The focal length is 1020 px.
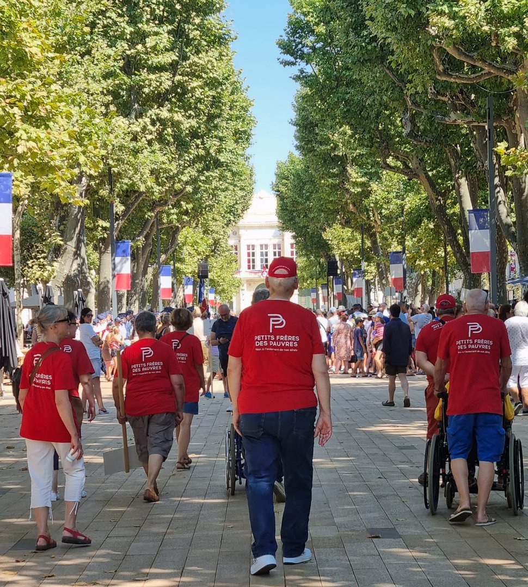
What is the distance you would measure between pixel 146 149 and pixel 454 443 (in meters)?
25.7

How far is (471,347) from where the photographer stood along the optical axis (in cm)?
756

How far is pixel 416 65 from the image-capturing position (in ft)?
67.4

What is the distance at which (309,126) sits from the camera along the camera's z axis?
42.4m

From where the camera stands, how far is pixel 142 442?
8.87m

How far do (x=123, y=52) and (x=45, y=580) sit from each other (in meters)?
26.5

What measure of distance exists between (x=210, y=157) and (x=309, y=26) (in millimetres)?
6122

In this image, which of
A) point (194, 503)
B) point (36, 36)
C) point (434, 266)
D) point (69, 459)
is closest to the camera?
point (69, 459)

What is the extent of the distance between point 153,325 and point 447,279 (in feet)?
108

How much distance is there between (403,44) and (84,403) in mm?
9372

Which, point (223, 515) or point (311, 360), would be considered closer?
point (311, 360)

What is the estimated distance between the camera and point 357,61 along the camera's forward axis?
2480cm

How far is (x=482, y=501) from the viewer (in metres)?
7.48

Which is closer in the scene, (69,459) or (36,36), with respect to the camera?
(69,459)

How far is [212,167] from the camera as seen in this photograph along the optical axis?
38156mm

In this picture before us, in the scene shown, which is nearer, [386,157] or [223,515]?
[223,515]

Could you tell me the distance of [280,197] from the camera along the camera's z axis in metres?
68.4

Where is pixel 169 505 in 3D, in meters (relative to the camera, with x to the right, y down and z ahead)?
(-0.81, 1.81, 8.69)

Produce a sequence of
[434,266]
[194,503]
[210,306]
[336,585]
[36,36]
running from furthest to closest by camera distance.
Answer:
[210,306] > [434,266] > [36,36] > [194,503] > [336,585]

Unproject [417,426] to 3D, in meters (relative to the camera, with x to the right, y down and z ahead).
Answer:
(2.19, 1.91, 14.58)

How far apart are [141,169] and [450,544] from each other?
25.2m

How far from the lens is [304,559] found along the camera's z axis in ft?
21.0

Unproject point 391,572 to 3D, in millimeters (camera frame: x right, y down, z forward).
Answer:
(774, 1698, 6199)
